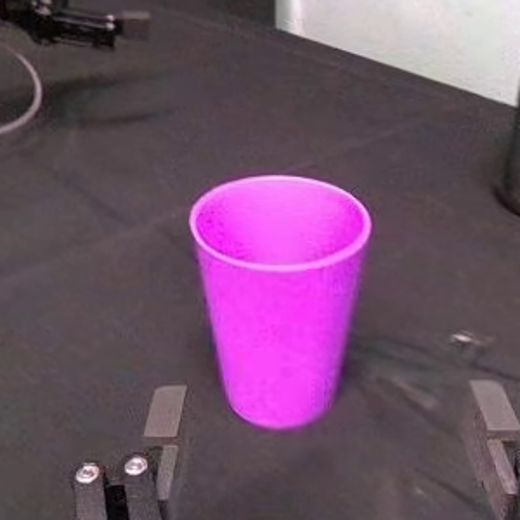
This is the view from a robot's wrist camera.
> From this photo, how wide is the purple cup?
2.1 inches
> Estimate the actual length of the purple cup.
3.7 inches
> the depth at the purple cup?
8.5 inches
